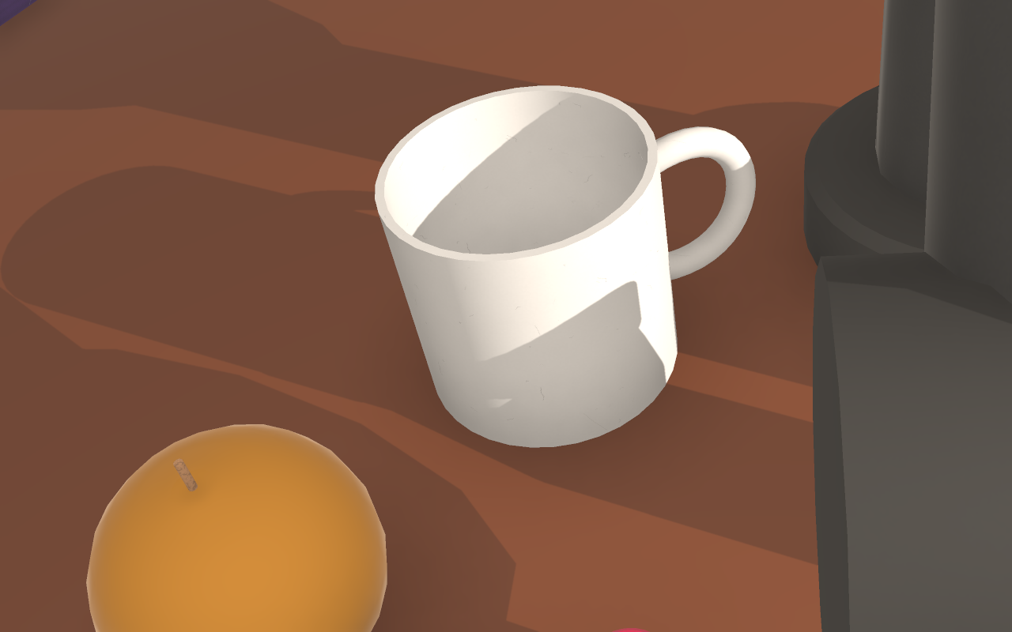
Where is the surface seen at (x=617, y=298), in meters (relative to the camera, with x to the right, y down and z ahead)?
(0.034, -0.005, 0.338)

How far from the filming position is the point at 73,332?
461 mm

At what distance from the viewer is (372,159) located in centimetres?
51.3

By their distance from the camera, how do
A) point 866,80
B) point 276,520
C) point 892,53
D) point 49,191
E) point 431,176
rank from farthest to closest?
point 49,191 → point 866,80 → point 431,176 → point 892,53 → point 276,520

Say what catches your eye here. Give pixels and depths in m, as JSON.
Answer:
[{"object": "mug", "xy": [568, 300], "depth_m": 0.329}]

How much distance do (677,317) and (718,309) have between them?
0.015 m

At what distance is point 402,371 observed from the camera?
0.410 metres

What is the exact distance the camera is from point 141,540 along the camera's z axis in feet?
0.920

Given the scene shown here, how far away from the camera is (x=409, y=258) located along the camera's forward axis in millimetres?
335

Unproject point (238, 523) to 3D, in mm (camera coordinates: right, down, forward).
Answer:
(-67, 52, 279)

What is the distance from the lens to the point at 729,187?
380mm

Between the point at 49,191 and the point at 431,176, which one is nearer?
the point at 431,176

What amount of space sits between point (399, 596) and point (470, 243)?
0.134 meters

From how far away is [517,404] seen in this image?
35.9 centimetres

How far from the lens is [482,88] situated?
54.0 cm

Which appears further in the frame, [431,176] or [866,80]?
[866,80]

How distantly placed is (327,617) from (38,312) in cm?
25.6

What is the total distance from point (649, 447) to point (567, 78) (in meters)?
0.230
